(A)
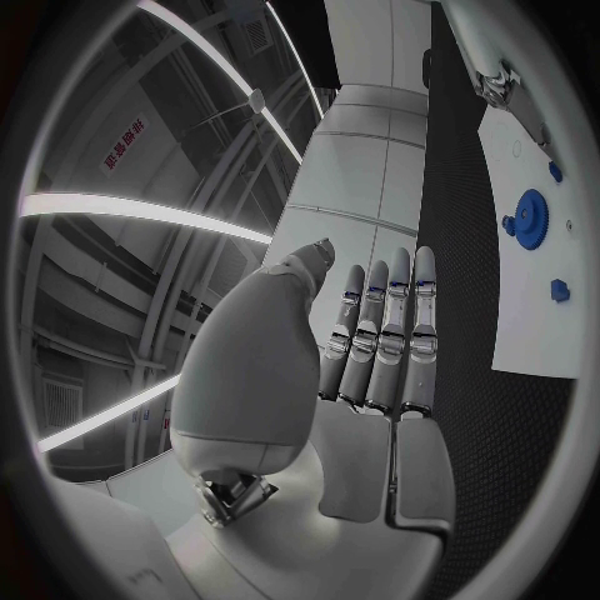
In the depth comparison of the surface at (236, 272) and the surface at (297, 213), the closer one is the surface at (297, 213).
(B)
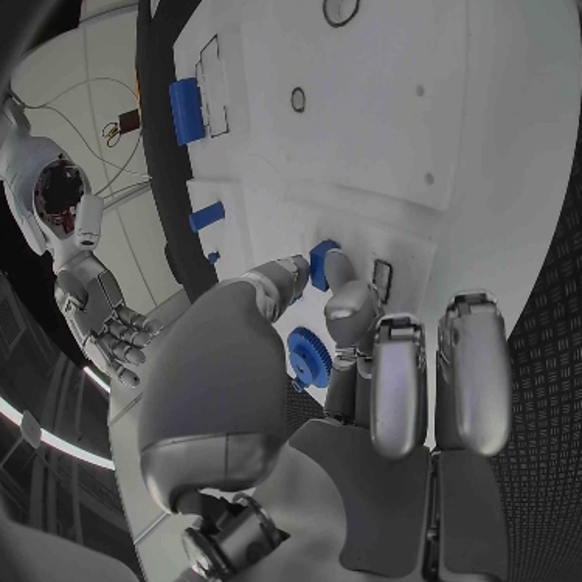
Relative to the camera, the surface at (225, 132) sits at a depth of 0.15 meters.
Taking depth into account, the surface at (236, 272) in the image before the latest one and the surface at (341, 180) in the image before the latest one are 2.16 meters apart.
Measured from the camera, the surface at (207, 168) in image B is 0.24 meters away.
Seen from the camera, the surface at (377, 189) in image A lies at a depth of 1.15 meters.
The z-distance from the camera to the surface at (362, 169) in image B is 0.10 meters.
